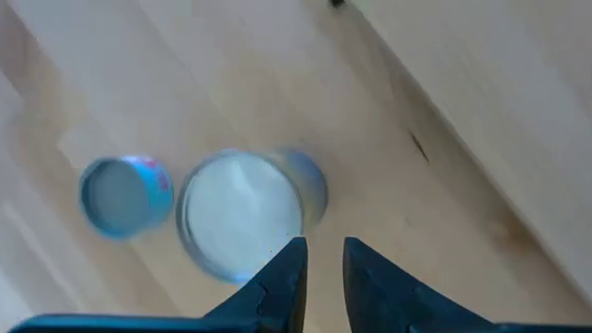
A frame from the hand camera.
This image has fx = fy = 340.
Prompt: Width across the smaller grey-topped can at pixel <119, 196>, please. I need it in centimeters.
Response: approximately 7.1 centimeters

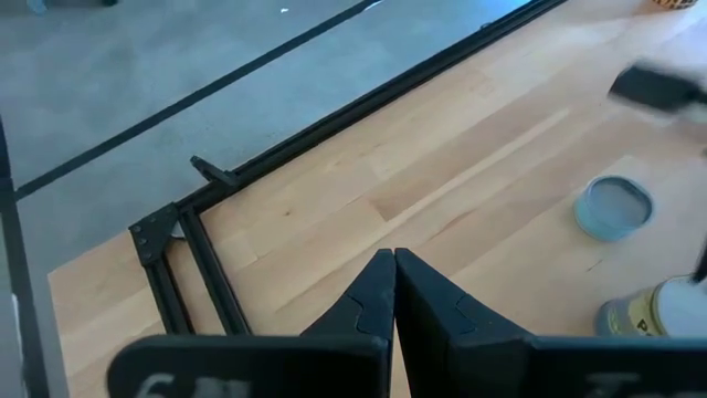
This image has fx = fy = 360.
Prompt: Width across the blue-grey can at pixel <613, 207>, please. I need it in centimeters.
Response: approximately 7.4 centimeters

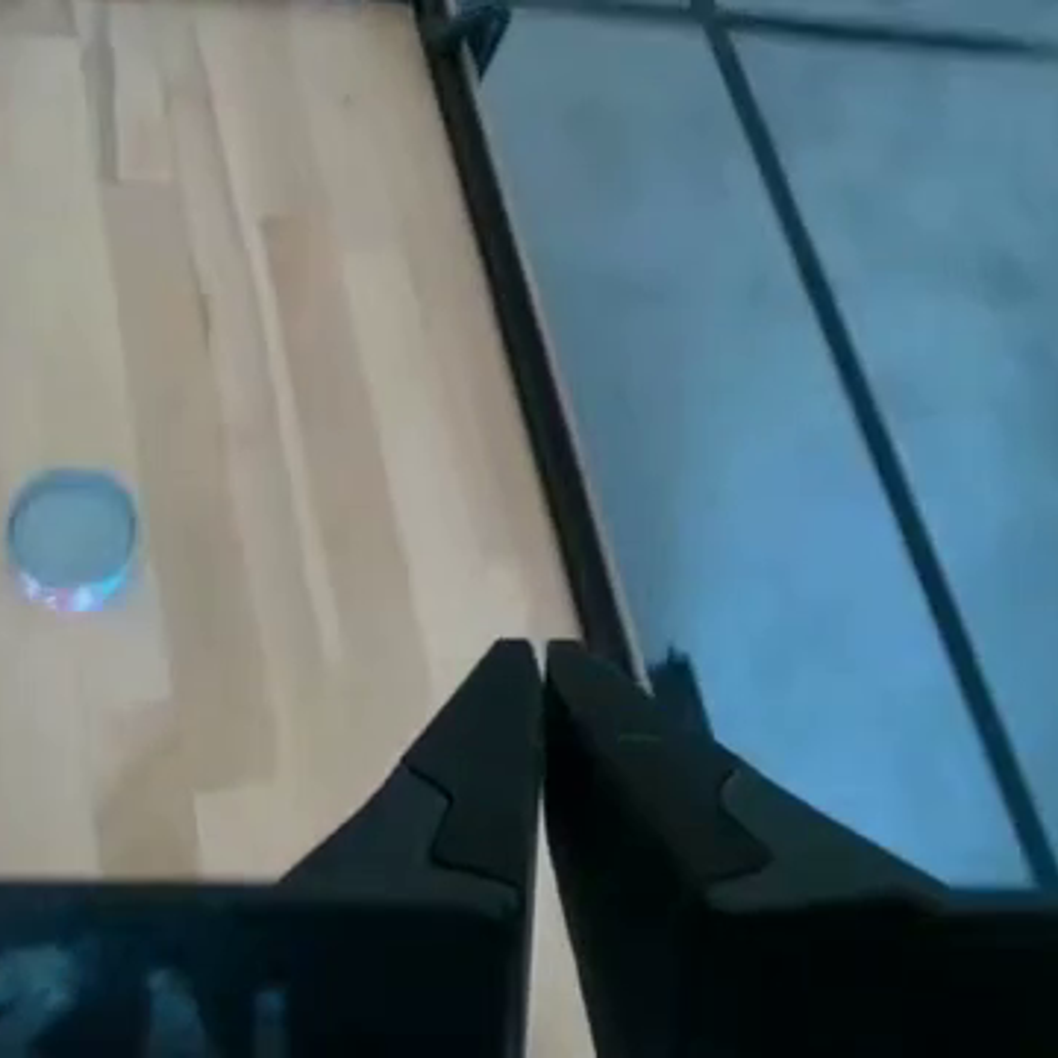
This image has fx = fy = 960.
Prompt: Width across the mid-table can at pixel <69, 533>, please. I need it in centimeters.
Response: approximately 6.2 centimeters

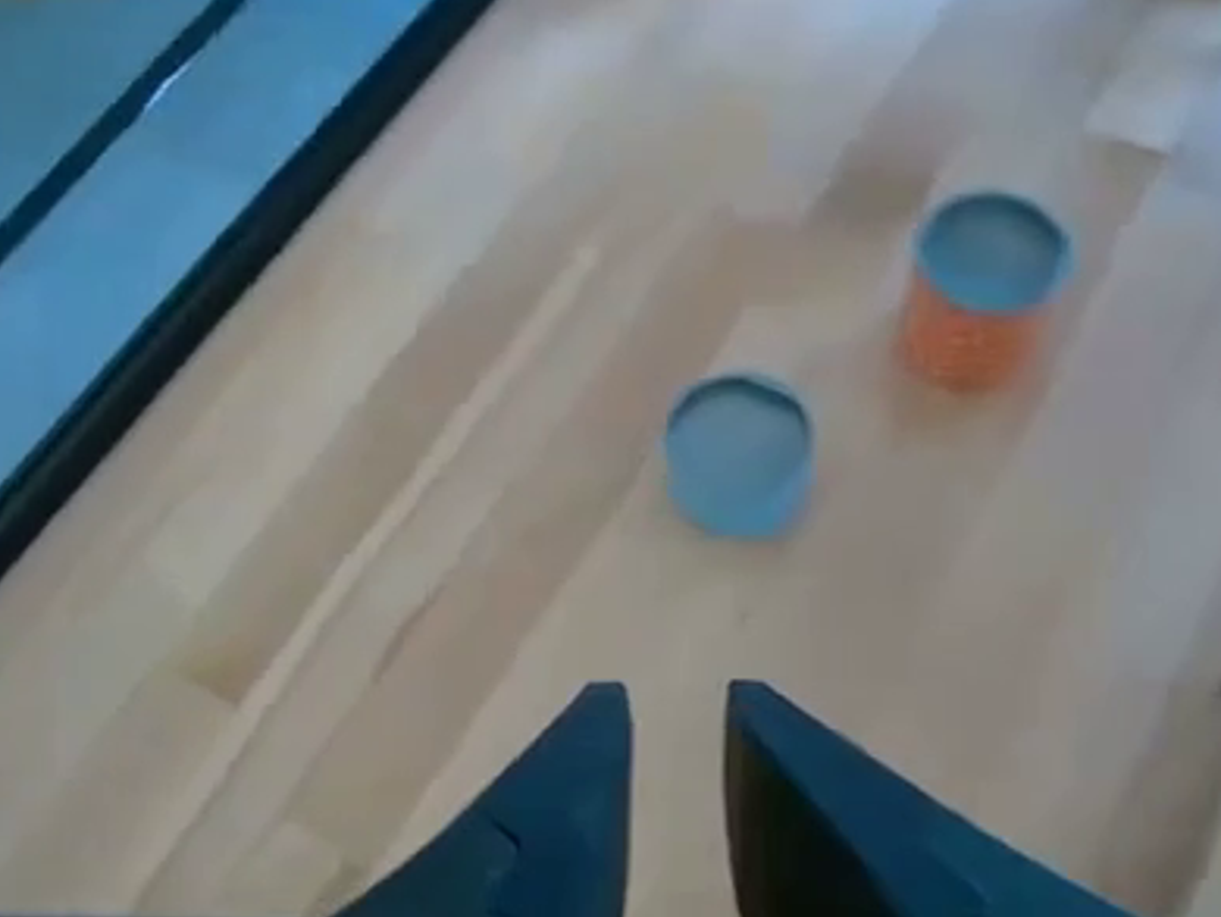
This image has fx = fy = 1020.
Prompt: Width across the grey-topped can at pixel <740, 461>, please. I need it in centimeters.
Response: approximately 6.1 centimeters

